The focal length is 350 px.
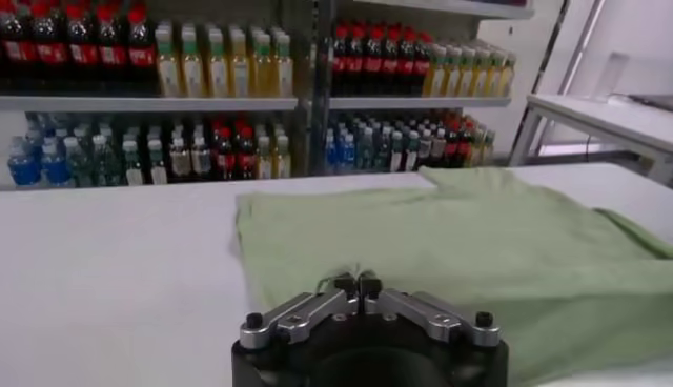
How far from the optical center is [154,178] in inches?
45.91

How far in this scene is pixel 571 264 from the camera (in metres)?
0.439

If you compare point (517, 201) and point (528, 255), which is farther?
point (517, 201)

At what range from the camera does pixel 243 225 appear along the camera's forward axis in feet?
1.442

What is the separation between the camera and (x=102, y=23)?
95.0 centimetres

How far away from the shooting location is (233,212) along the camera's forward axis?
466 mm

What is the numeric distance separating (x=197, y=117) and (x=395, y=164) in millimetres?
813

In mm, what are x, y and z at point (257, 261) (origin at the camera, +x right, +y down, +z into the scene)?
(-89, 69, 387)

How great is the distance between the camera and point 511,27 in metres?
1.855

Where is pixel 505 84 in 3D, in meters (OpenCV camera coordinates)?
(0.735, -0.498, 1.504)

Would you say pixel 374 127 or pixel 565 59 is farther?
pixel 565 59

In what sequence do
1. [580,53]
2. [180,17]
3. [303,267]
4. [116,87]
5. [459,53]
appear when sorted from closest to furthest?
[303,267] < [116,87] < [180,17] < [459,53] < [580,53]

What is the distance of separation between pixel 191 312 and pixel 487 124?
2.287 m

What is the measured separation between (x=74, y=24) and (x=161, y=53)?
21.3cm

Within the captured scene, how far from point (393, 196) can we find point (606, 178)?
0.500m

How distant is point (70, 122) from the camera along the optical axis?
3.843 feet

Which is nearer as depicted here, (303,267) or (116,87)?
(303,267)

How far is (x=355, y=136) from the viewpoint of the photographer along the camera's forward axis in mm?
1435

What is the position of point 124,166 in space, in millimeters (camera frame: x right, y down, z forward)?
(-706, -108, 1146)

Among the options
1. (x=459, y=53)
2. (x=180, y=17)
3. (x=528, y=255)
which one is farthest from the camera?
(x=459, y=53)

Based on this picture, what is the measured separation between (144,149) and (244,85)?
0.413 meters

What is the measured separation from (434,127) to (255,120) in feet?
2.553

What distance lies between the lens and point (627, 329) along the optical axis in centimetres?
32.7
